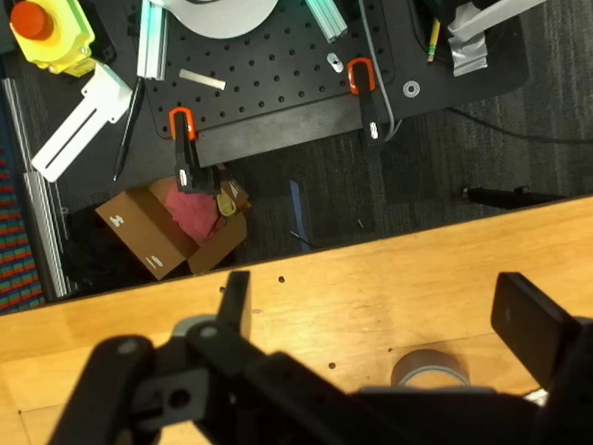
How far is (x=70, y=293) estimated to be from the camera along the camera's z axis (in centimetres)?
152.9

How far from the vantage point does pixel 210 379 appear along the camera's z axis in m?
0.108

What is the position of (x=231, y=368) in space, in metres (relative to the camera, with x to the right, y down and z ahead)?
(-0.014, 0.032, 0.098)

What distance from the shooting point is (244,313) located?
13.0 cm

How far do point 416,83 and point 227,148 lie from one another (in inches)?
9.54

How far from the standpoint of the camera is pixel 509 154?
1.447m

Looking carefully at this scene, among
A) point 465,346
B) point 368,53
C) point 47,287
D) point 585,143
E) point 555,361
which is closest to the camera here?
point 555,361

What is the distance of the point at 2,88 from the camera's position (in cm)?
148.0

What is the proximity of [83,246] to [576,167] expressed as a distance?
1606mm

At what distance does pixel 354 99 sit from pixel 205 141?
0.194 m

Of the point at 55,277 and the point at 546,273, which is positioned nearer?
the point at 546,273

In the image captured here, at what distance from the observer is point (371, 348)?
584mm

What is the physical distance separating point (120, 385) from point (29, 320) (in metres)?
0.646

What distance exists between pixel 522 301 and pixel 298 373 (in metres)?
0.087

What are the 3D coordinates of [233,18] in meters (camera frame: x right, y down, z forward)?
(-0.074, -0.239, 0.532)

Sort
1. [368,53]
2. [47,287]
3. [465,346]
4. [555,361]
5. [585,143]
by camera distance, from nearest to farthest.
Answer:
[555,361], [368,53], [465,346], [585,143], [47,287]

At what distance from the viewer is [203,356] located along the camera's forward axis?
0.106 metres

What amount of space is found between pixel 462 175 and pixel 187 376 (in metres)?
1.483

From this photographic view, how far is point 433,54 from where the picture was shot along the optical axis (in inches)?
20.71

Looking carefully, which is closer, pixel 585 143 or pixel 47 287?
pixel 585 143

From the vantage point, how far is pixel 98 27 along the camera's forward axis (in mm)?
566

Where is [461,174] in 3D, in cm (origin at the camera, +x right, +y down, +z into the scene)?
(52.9, -15.4, 147.1)

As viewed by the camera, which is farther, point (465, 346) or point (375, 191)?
point (375, 191)
